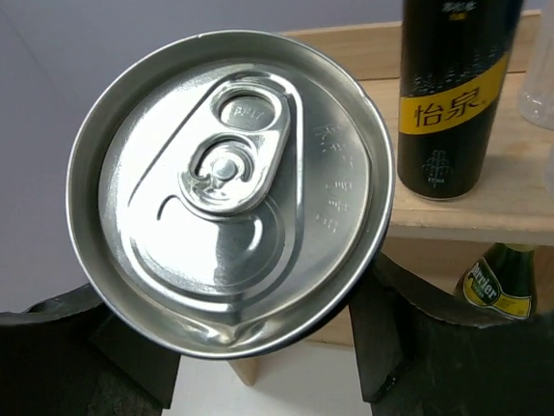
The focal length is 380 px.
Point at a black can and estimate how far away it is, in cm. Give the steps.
Pixel: (455, 77)
Opposite edges: (399, 76), (502, 80)
Size in pixels = √((502 - 399)² + (80 - 76)²) = 103 px
Actual size ≈ 5.3 cm
Distance = focal length · actual size / size in pixels = 380 · 5.3 / 103 = 19.6 cm
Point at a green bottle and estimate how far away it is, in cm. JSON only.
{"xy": [497, 285], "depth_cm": 29.7}
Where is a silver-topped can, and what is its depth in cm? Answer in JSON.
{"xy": [232, 188], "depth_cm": 8.5}
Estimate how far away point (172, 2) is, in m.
0.548
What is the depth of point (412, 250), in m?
0.485
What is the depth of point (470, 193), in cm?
25.8
